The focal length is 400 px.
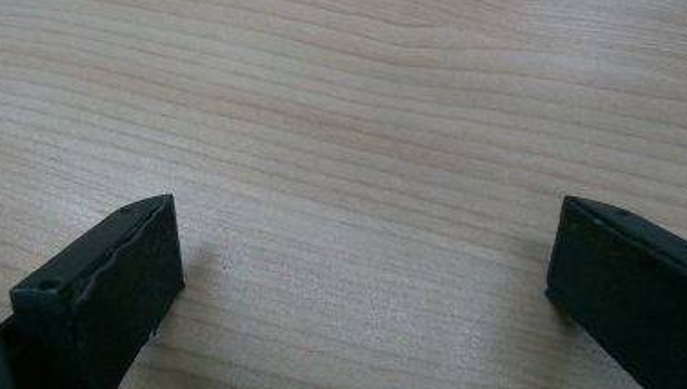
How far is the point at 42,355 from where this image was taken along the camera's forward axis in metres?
0.055

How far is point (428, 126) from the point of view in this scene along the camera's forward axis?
0.383 feet

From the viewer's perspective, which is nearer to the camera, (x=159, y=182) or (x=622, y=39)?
(x=159, y=182)

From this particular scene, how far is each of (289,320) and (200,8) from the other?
0.113 m

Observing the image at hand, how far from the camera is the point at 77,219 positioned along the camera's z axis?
0.333 feet

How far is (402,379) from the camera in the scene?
88mm

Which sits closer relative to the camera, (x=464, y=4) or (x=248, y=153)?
(x=248, y=153)

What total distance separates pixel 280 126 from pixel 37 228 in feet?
0.230

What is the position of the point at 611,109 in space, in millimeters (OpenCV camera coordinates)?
(81, -25, 121)

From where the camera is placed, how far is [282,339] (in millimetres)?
90

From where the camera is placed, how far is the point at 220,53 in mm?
128

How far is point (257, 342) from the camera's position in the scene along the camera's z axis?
0.294 ft

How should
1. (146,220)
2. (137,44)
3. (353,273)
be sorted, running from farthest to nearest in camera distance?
(137,44) → (353,273) → (146,220)

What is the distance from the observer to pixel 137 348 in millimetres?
68

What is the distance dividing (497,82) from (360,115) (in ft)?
0.147

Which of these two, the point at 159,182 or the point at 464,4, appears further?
the point at 464,4

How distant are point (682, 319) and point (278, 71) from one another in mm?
111

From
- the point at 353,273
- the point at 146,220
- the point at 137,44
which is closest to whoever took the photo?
the point at 146,220

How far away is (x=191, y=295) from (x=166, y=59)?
0.079 m

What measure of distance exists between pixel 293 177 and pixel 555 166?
73 millimetres

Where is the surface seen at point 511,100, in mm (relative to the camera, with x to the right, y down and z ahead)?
(51, -29, 122)

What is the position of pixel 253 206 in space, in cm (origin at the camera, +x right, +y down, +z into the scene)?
(-2.4, 0.3, 10.4)

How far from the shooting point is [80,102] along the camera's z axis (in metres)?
0.118
